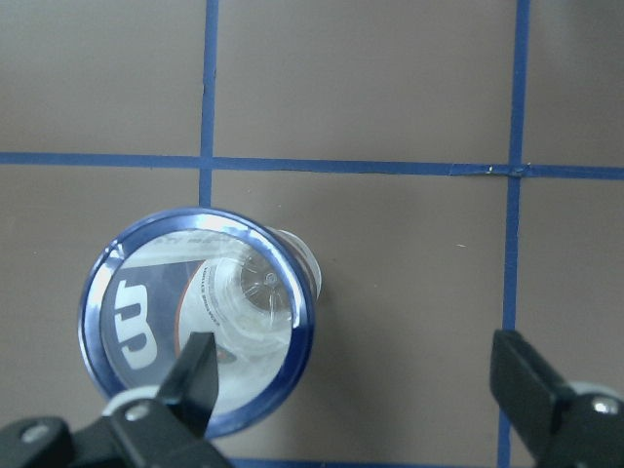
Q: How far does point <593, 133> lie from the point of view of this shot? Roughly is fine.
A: 35 cm
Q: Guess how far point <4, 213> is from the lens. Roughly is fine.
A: 37 cm
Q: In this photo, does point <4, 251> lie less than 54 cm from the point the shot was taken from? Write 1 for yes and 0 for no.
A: 1
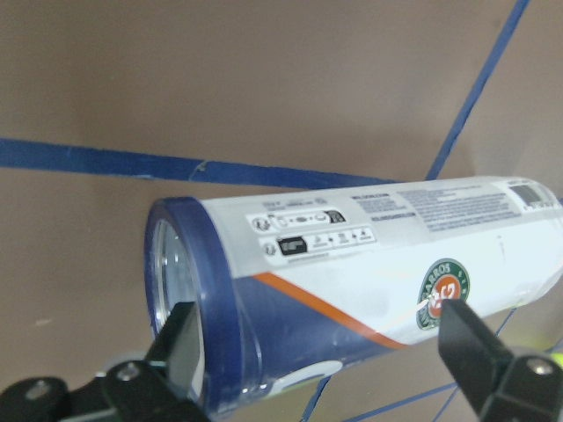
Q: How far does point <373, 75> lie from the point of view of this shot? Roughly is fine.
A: 18 cm
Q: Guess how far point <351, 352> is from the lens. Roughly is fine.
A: 15 cm
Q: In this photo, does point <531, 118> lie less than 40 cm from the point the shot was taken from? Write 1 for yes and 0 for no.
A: 1
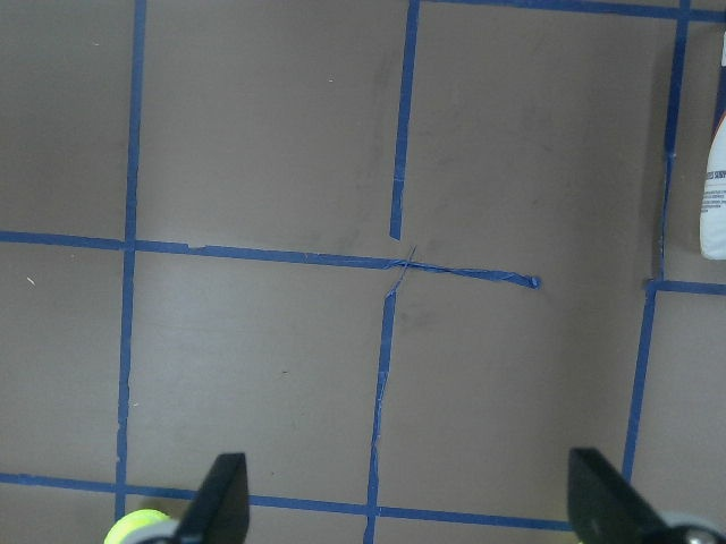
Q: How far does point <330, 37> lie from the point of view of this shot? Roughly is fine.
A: 47 cm
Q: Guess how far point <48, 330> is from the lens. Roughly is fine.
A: 50 cm
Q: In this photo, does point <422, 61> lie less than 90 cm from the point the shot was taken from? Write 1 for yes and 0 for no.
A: 1
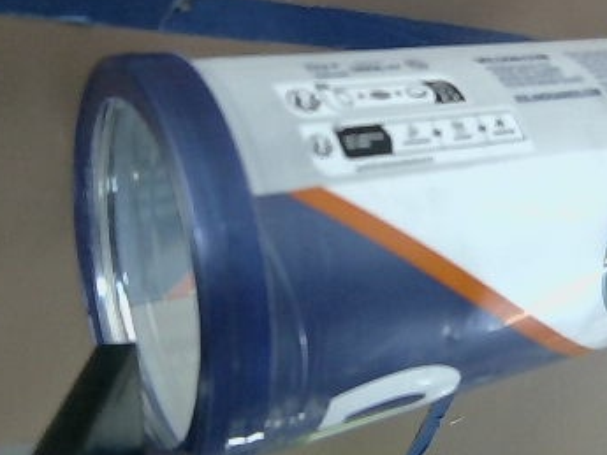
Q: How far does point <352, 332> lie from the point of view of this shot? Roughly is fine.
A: 13 cm
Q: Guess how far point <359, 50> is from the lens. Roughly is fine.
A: 19 cm
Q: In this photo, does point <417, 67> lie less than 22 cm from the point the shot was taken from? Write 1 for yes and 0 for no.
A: 1
